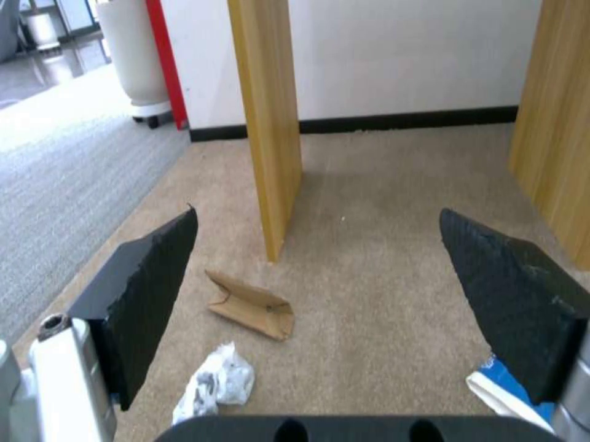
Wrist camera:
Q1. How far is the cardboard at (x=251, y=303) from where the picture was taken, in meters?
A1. 0.647

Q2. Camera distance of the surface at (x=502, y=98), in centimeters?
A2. 108.1

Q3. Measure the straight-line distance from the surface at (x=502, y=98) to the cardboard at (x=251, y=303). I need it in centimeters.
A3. 108.2

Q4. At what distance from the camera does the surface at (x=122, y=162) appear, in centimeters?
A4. 137.0

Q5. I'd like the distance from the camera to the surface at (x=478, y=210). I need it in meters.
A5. 0.784

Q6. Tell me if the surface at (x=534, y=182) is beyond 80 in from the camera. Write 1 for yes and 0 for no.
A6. 0

